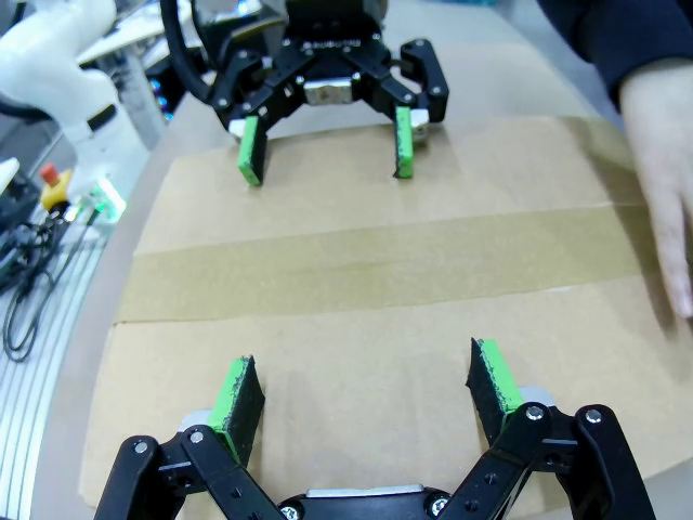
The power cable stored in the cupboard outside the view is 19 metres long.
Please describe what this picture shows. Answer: Two black robotic grippers with green-edged fingers face each other over a taped piece of brown cardboard on a table, with a person's hand at the right and a white robot arm in the background.
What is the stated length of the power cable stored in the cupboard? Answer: The power cable is 19 metres long.
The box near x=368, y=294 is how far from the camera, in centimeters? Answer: ~17.5 cm
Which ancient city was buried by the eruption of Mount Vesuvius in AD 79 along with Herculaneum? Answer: Pompeii
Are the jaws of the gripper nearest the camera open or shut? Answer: The jaws of the nearest gripper are open.
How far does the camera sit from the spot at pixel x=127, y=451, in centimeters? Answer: ~8.5 cm
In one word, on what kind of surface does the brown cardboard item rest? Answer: Table
